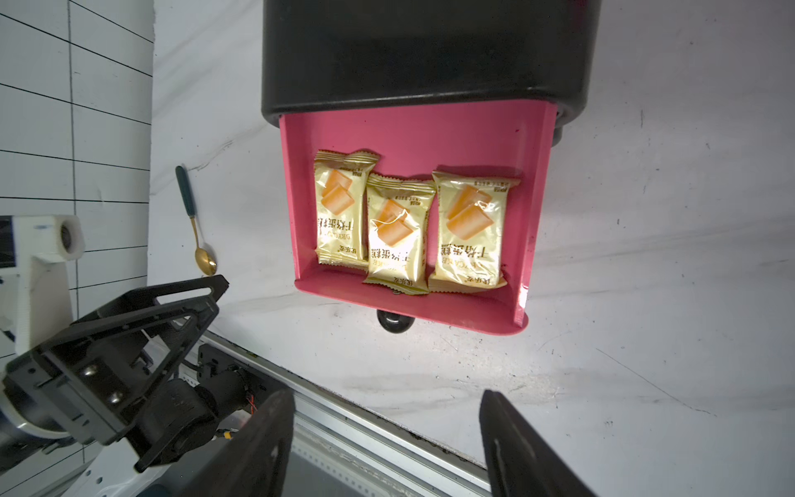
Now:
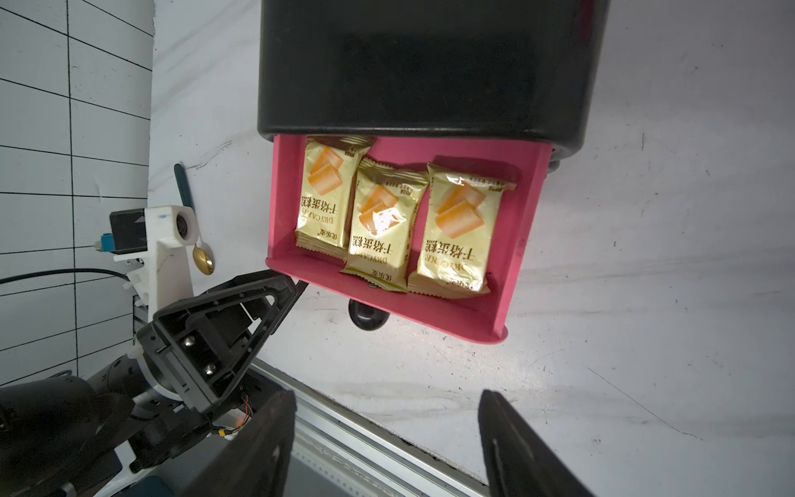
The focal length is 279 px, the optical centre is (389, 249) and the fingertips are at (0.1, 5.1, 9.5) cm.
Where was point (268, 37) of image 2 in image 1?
[272, 18]
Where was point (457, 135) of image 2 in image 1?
[462, 99]
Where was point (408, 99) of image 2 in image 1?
[411, 66]
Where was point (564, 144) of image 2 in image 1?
[568, 103]
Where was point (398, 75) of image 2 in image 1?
[401, 43]
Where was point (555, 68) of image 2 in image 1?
[557, 23]
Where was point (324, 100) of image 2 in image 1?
[329, 74]
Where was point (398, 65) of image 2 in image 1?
[401, 33]
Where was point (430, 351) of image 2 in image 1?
[436, 340]
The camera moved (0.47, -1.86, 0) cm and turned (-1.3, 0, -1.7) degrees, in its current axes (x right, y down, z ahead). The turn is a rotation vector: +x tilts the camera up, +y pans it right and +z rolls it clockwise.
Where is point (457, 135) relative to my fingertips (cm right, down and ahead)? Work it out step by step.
Match in image 1: (462, 99)
Lens distortion: small
Corrected for the turn = (462, 99) rotated by (1.3, 0, 1.7) degrees = (467, 93)
Parallax in y = 93 - 135 = -42 px
Pixels from centre = 93 - 249 = -156 px
Depth = (focal length * move down - pixels from centre * move ahead) / parallax = (279 * (-1.86) - (-156) * 0) / (-42) = (-518.94 - 0) / (-42) = -518.94 / (-42) = 12.4 cm
Right of the camera ≈ 3.0 cm
Down from the camera ≈ -4.7 cm
Offset = (right, down, depth) - fingertips = (3.0, -4.7, 12.4) - (0.1, 5.1, 9.5) = (2.9, -9.8, 2.9) cm
If I closed now, would that point be between the fingertips? no
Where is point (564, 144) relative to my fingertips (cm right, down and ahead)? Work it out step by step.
Match in image 1: (568, 103)
Lens distortion: small
Corrected for the turn = (568, 103) rotated by (1.3, 0, 1.7) degrees = (575, 100)
Parallax in y = 100 - 144 = -44 px
Pixels from centre = 100 - 249 = -149 px
Depth = (focal length * move down - pixels from centre * move ahead) / parallax = (279 * (-1.86) - (-149) * 0) / (-44) = (-518.94 - 0) / (-44) = -518.94 / (-44) = 11.8 cm
Right of the camera ≈ 7.4 cm
Down from the camera ≈ -4.1 cm
Offset = (right, down, depth) - fingertips = (7.4, -4.1, 11.8) - (0.1, 5.1, 9.5) = (7.3, -9.2, 2.3) cm
If I closed now, would that point be between the fingertips? no
